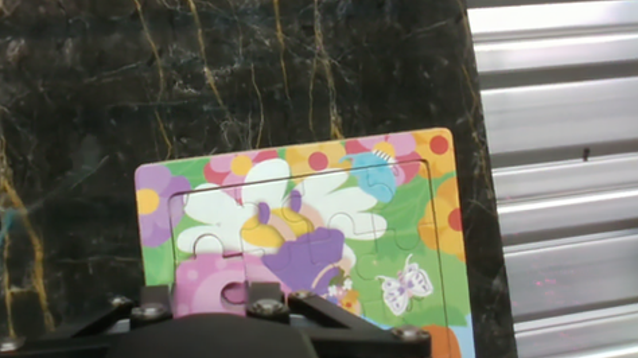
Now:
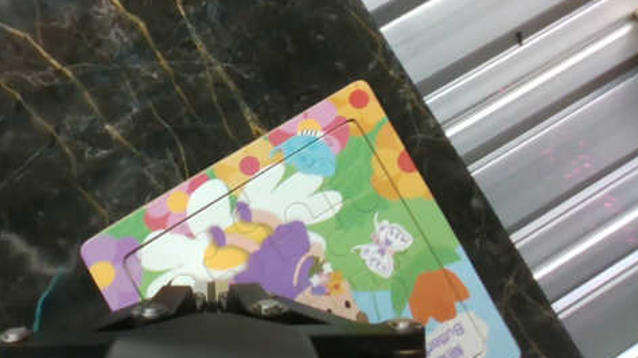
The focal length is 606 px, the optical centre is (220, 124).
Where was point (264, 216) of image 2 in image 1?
[311, 212]
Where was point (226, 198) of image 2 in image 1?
[285, 182]
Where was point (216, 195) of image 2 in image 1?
[277, 175]
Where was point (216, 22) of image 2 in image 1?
[341, 19]
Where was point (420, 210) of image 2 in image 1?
[449, 268]
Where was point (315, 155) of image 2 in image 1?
[379, 178]
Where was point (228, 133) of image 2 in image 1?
[308, 124]
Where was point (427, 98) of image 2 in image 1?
[494, 171]
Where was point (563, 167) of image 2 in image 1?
[581, 284]
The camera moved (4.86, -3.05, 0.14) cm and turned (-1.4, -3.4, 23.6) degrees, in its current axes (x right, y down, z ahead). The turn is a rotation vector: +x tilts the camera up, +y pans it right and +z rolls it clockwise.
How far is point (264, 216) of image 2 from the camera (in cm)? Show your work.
In image 1: (311, 212)
Lens distortion: small
Without the rotation = (311, 212) rotated by (1.4, 3.4, -23.6) degrees = (372, 147)
Parallax in x = 372 - 264 = 108 px
Pixels from centre = 372 - 220 = 152 px
Depth = (focal length * move right - pixels from centre * move ahead) / parallax = (606 * 4.86 - 152 * 0.14) / 108 = (2945.16 - 21.28) / 108 = 2923.88 / 108 = 27.1 cm
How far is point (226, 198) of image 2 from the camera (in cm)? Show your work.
In image 1: (285, 182)
Lens distortion: small
Without the rotation = (285, 182) rotated by (1.4, 3.4, -23.6) degrees = (336, 130)
Parallax in x = 336 - 226 = 110 px
Pixels from centre = 336 - 220 = 116 px
Depth = (focal length * move right - pixels from centre * move ahead) / parallax = (606 * 4.86 - 116 * 0.14) / 110 = (2945.16 - 16.24) / 110 = 2928.92 / 110 = 26.6 cm
